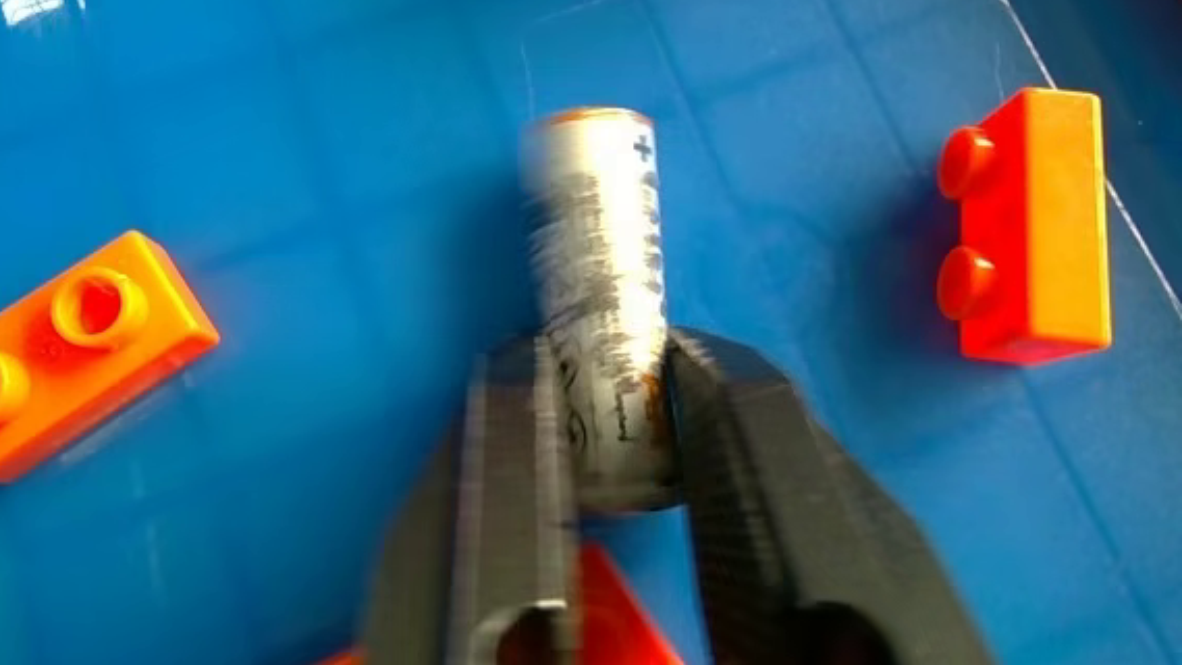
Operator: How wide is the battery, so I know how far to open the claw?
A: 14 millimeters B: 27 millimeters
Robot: A
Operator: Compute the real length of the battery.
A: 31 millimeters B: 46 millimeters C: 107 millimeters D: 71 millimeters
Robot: B
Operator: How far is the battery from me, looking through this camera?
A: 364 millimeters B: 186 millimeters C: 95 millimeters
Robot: C
